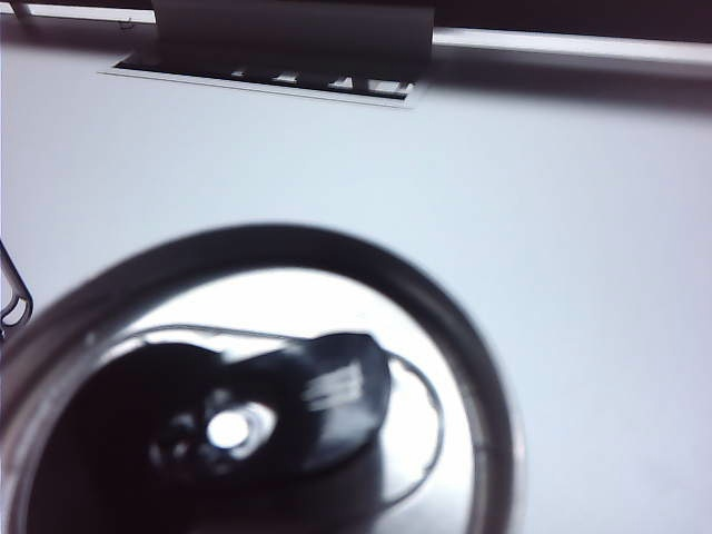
Out of pixel (531, 425) and pixel (448, 97), the one further from the camera is pixel (448, 97).
Measured from the camera, pixel (251, 167) is 0.43m away.
Measured point to point, pixel (299, 81) and pixel (342, 77) are 0.04m apart.
From the viewpoint of this photo, pixel (33, 49) is 0.69m away.
Along the camera's viewing axis, pixel (299, 81) is 0.54m out.
Seen from the camera, of pixel (342, 77) and pixel (500, 219) the further one is pixel (342, 77).
